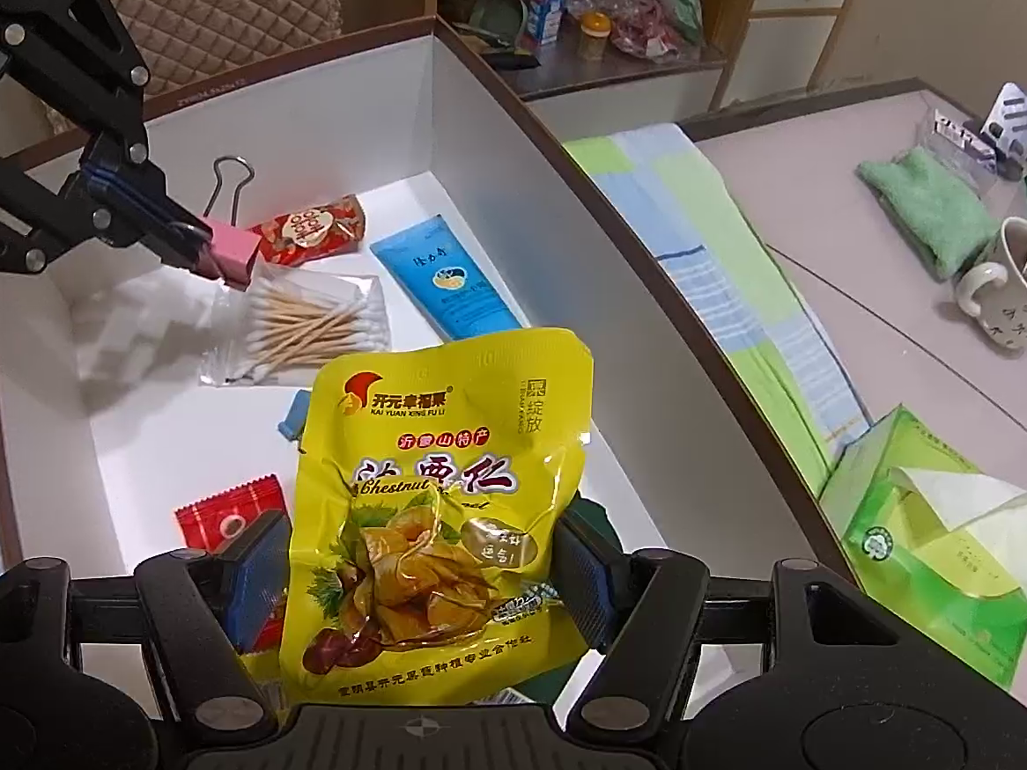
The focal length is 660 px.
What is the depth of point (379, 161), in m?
0.381
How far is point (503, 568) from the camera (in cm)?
13.2
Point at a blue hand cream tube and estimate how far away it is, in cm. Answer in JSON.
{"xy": [424, 255], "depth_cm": 36.7}
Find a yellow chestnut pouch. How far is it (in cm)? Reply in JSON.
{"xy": [439, 462], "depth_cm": 15.1}
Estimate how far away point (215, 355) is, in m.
0.340
